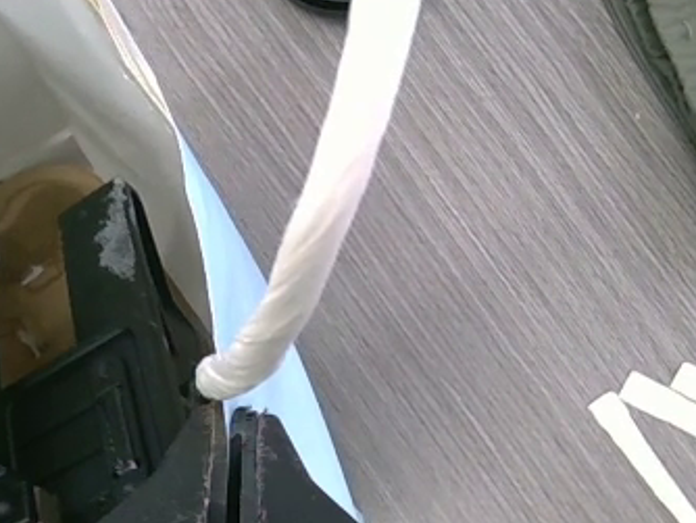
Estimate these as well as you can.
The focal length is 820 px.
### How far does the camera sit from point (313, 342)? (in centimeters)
39.1 centimeters

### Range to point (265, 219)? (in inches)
15.8 inches

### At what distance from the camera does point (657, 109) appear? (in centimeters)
43.3 centimeters

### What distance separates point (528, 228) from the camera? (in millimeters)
413 millimeters

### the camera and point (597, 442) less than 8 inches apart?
no

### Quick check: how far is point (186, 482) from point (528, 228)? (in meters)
0.331 meters

